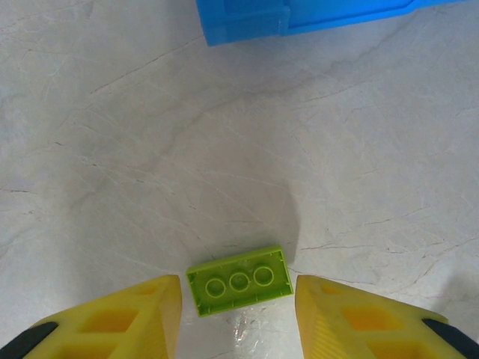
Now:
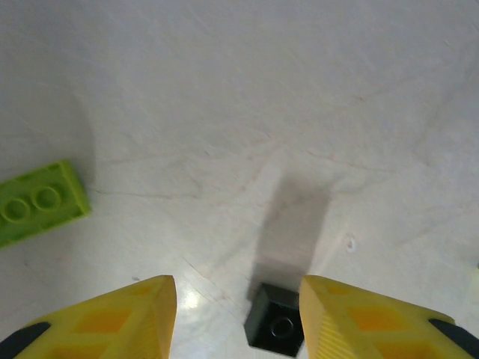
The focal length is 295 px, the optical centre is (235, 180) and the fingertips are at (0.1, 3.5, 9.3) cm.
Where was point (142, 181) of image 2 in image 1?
[331, 266]
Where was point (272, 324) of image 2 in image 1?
out of view
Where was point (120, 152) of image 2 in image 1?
[317, 241]
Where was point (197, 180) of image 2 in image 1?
[376, 270]
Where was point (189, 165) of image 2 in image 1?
[371, 257]
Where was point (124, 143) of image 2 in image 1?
[322, 234]
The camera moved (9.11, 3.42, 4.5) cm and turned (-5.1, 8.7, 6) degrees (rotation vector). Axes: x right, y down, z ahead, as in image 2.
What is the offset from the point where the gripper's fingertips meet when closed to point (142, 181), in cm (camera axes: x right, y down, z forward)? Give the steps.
In image 1: (331, 266)
Lens distortion: small
Without the rotation = (331, 266) rotated by (5.1, -8.7, -6) degrees = (289, 228)
Disparity in x = 289 - 142 = 147 px
Pixels from centre = 289 - 235 = 54 px
Depth = (focal length * move right - pixels from centre * move ahead) / disparity = (295 * 9.11 - 54 * 4.5) / 147 = (2687.45 - 243) / 147 = 2444.45 / 147 = 16.6 cm
Right of the camera = (x - centre x) * depth / focal length = (142 - 235) * 16.6 / 295 = -5.2 cm
Down from the camera = (y - centre y) * depth / focal length = (181 - 180) * 16.6 / 295 = 0.1 cm
Offset = (right, down, depth) - fingertips = (-5.2, 0.1, 16.6) - (0.1, 3.5, 9.3) = (-5.3, -3.4, 7.3) cm
Is that point where the fingertips would close? no
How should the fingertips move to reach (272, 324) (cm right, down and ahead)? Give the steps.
In image 1: out of view, so can't triangulate
Depth ~ 16.8 cm
Right of the camera = (x - centre x) * depth / focal length = (272 - 235) * 16.8 / 295 = 2.1 cm
Down from the camera = (y - centre y) * depth / focal length = (324 - 180) * 16.8 / 295 = 8.2 cm
Offset = (right, down, depth) - fingertips = (2.1, 8.2, 16.8) - (0.1, 3.5, 9.3) = (2.0, 4.7, 7.5) cm
Is that point where the fingertips would close? no
